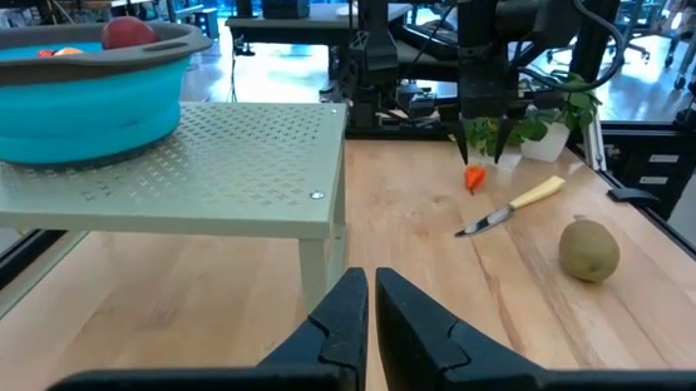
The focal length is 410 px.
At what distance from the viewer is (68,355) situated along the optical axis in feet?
1.05

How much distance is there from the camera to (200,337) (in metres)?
0.34

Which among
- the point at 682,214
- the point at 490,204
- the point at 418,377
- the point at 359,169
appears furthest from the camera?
the point at 682,214

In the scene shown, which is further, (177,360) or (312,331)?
(177,360)

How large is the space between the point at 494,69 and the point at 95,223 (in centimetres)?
45.0

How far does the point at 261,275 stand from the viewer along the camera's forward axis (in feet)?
1.37

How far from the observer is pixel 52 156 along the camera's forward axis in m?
0.26

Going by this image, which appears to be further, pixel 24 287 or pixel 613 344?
pixel 24 287

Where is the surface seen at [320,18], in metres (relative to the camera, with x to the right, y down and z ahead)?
(-0.079, -0.497, 1.152)

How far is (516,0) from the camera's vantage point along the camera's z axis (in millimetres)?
443

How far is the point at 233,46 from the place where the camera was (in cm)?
124.4

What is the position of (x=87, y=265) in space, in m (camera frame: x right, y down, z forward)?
(-0.285, 0.076, 0.426)

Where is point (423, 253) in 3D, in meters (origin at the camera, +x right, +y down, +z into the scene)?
(0.083, 0.065, 0.453)

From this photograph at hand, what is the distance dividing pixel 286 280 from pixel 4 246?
338mm

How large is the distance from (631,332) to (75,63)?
46.1 centimetres

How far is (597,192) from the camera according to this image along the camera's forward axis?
1.911ft

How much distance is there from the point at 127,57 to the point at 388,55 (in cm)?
53.0

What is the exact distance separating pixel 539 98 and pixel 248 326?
0.42 meters

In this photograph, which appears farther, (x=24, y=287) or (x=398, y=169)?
(x=398, y=169)

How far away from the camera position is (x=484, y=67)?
499 mm

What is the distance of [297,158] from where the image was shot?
0.30 meters

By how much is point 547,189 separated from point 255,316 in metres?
0.43

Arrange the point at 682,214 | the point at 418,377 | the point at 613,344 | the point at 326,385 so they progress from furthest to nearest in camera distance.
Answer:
the point at 682,214
the point at 613,344
the point at 418,377
the point at 326,385
